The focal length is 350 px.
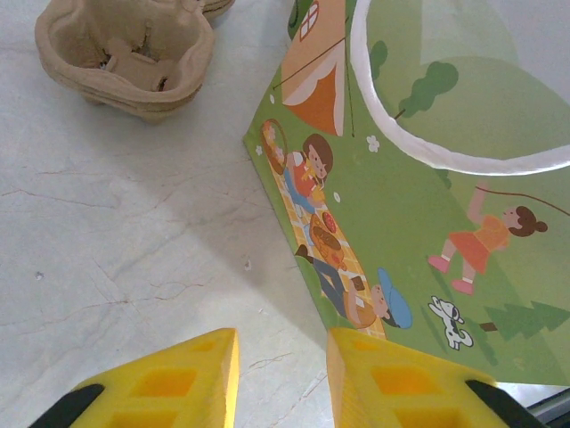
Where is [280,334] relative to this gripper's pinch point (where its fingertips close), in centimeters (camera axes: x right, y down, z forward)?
(-0.1, 5.3, 16.6)

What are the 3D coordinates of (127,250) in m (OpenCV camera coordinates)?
(-0.106, 0.024, 0.243)

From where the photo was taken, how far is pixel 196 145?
290 millimetres

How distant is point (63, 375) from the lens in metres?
0.205

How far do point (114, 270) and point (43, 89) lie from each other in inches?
5.92

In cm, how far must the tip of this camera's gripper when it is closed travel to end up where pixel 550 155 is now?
9.6

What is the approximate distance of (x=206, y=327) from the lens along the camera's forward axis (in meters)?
0.243

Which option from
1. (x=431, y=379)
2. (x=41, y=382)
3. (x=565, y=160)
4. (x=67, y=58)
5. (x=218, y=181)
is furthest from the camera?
(x=218, y=181)

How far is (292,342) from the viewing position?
0.260 m

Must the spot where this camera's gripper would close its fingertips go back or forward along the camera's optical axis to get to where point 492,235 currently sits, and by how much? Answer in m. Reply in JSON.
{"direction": "forward", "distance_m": 0.026}

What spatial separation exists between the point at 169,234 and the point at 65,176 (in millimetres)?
83

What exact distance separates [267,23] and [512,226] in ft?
1.118

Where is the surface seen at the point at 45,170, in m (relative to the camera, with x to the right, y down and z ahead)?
(-0.163, -0.031, 0.242)

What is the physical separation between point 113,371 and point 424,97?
0.417 feet

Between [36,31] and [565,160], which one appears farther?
[36,31]

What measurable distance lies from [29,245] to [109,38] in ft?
0.552

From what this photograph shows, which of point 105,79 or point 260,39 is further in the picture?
point 260,39

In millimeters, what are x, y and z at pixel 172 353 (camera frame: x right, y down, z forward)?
(-23, 30, 76)

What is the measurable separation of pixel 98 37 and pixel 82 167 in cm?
9.9

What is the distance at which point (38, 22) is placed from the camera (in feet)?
0.719

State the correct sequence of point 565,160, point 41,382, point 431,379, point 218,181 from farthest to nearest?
1. point 218,181
2. point 41,382
3. point 565,160
4. point 431,379

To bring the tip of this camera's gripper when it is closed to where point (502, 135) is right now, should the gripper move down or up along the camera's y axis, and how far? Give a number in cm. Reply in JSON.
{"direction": "up", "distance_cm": 6.1}

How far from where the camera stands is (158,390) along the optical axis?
0.072 m

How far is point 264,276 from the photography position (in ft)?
0.887

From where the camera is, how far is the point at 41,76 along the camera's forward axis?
0.264 meters

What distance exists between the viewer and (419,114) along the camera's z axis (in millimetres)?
128
